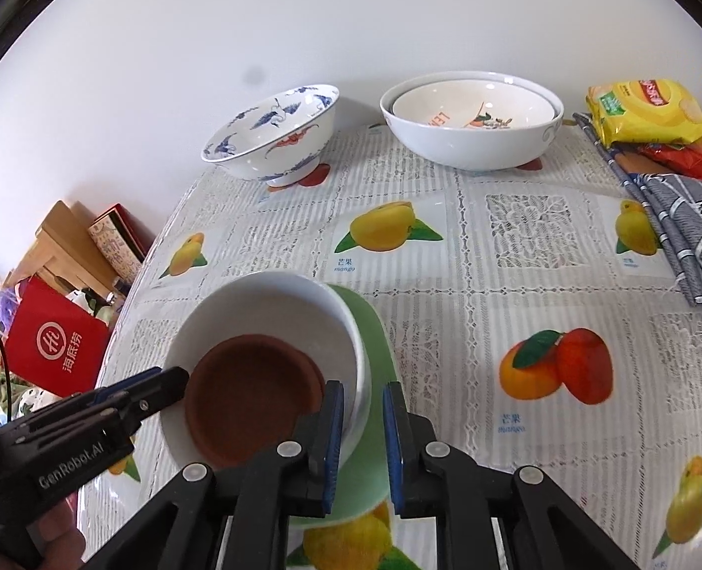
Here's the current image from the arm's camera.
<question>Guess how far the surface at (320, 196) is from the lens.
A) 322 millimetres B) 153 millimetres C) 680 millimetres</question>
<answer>A)</answer>
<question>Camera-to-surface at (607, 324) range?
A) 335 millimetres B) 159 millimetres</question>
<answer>B)</answer>
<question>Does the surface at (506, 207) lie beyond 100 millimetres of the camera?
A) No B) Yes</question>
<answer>B)</answer>
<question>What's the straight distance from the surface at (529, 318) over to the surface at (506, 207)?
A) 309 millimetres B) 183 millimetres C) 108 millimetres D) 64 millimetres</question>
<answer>C)</answer>
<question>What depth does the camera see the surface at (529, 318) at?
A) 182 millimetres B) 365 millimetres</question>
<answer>A)</answer>
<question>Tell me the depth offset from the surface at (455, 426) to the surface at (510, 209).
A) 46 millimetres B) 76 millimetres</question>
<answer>B)</answer>
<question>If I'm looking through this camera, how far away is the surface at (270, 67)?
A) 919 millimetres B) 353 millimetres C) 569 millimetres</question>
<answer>B)</answer>
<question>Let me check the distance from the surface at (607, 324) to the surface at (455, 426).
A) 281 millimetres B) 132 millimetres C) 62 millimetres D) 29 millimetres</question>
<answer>B)</answer>
